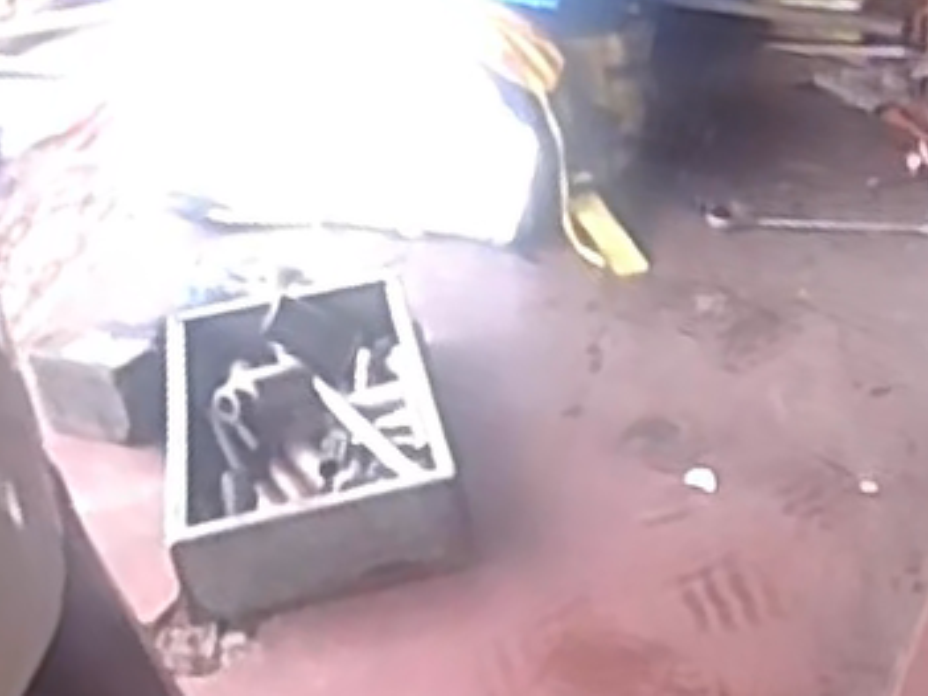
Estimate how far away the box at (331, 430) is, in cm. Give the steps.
Edges: (312, 288), (312, 602)
Actual size ≈ 25.0 cm
Size in the image = 602 - 288 = 314 px
Focal length ≈ 1670 px
Depth = focal length · actual size / size in the image = 1670 · 25.0 / 314 = 133.0 cm
